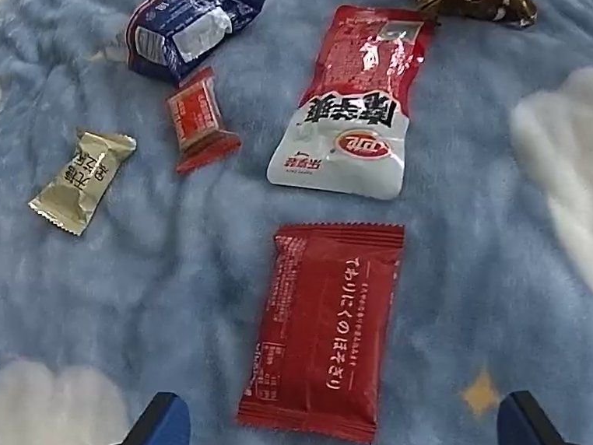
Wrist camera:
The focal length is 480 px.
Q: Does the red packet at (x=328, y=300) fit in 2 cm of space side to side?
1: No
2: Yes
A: 1
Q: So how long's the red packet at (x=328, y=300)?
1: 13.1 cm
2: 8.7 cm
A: 2
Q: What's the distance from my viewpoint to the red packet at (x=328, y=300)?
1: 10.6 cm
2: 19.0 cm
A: 2
